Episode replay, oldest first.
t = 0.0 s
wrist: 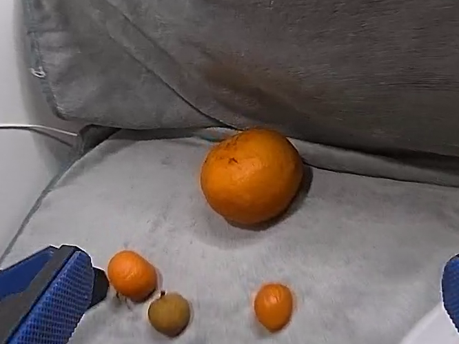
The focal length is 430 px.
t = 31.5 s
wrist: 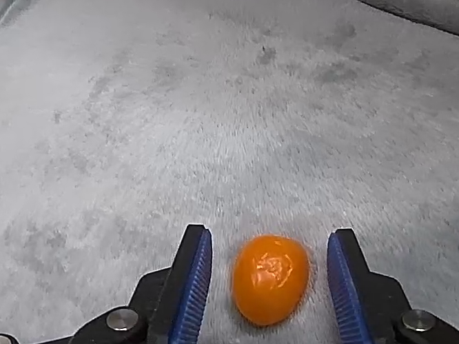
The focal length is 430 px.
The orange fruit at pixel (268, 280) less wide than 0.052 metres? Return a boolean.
True
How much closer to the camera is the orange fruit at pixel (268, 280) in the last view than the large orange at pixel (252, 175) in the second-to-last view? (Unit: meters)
0.154 metres
